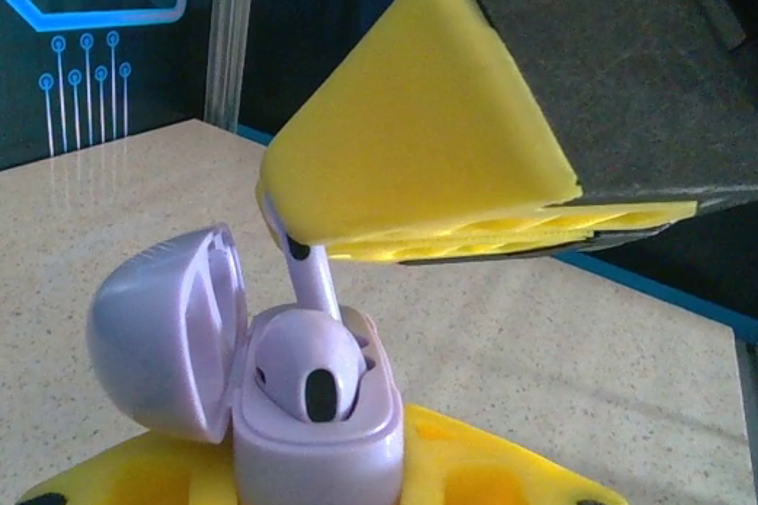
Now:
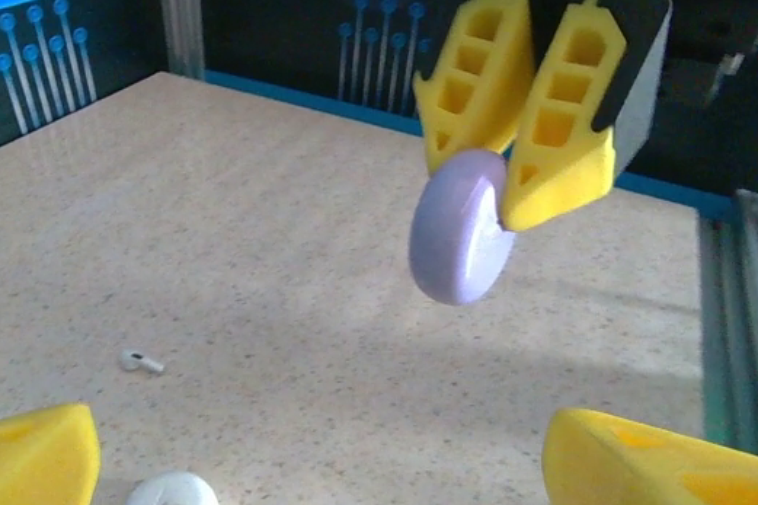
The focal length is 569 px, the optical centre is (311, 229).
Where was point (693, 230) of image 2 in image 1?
[731, 349]
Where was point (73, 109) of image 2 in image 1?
[104, 140]
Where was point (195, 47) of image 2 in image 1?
[232, 100]
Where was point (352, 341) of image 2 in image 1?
hidden
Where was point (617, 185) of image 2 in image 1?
[648, 293]
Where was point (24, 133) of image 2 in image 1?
[51, 154]
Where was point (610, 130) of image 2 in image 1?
moved
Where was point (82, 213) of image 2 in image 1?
[100, 241]
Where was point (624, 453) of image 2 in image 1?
on the gripper
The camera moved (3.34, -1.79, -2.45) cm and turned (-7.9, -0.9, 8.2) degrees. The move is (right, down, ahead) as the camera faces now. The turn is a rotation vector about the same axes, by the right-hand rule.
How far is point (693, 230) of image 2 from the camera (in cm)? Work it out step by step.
In image 1: (731, 349)
Lens distortion: small
With the camera's turn undone = (731, 349) rotated by (7.9, 0.9, -8.2) degrees = (747, 209)
Disparity in x = 747 − 693 = 54 px
Pixels from centre = 747 − 311 = 436 px
Depth = (focal length × move right − pixels from centre × move ahead) / disparity = (569 × 3.34 − 436 × (-2.45)) / 54 = (1900.46 − (-1068.2)) / 54 = 2968.66 / 54 = 55.0 cm
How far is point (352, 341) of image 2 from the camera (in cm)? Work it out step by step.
In image 1: hidden, so can't triangulate
Estimated depth ≈ 41.7 cm
